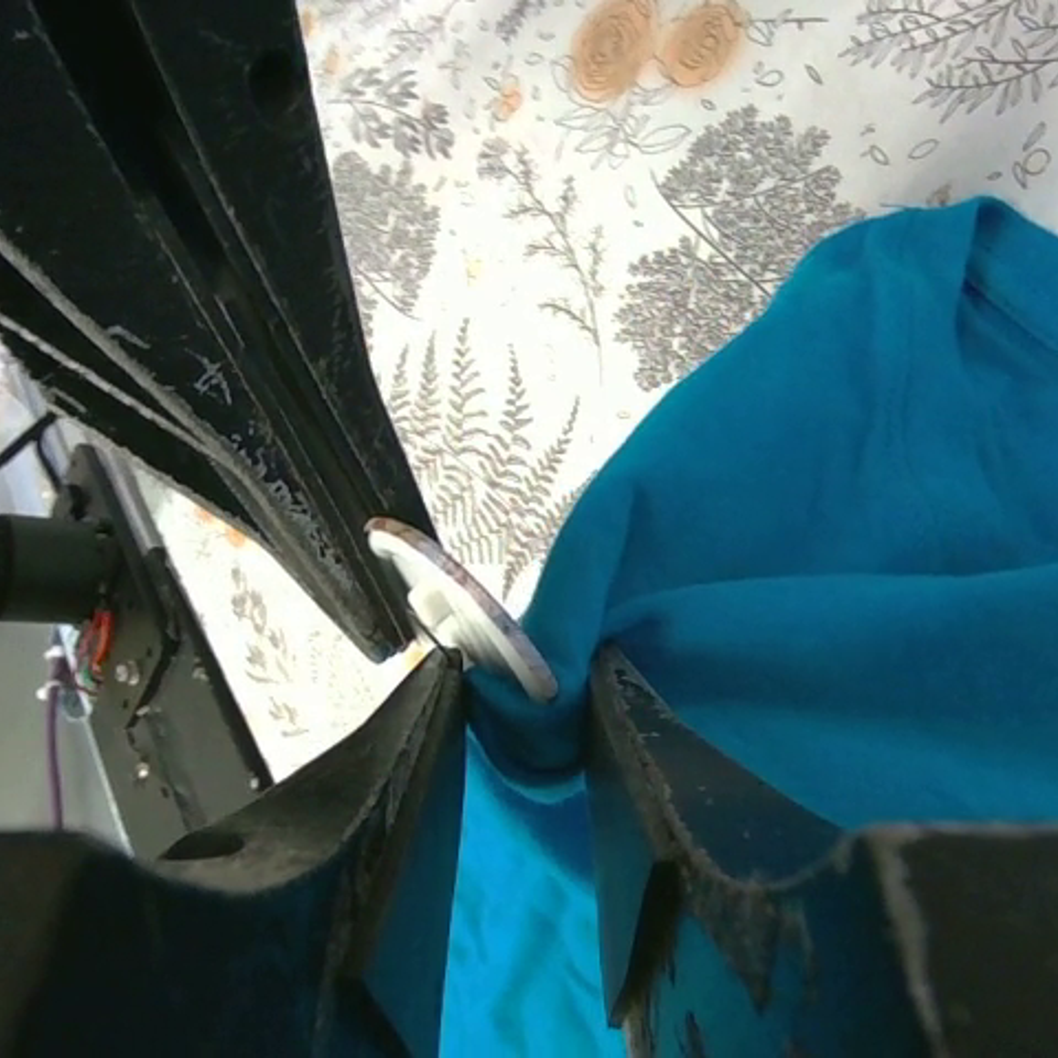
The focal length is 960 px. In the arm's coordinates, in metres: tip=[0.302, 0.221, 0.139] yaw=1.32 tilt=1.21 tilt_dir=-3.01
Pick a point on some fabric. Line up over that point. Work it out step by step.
Fabric: pixel (1010, 578)
Going straight down, the gripper lands at: (893, 675)
Error right in the image ≈ 0.054 m
Error up in the image ≈ 0.013 m
Image right, in the arm's axes = (cos(yaw), sin(yaw)) = (cos(1.32), sin(1.32)) = (0.248, 0.969)
Image up, in the arm's axes = (-sin(yaw), cos(yaw)) = (-0.969, 0.248)
Move = error right × image right + error up × image up = 0.054 × (0.248, 0.969) + 0.013 × (-0.969, 0.248) = (0.001, 0.056) m
Goal = tip + move = (0.302, 0.221) + (0.001, 0.056) = (0.303, 0.277) m
Distance to move = √(0.001² + 0.056²) = 0.056 m
Lined up already (within 0.02 m)? 0.056 ≥ 0.02, so no
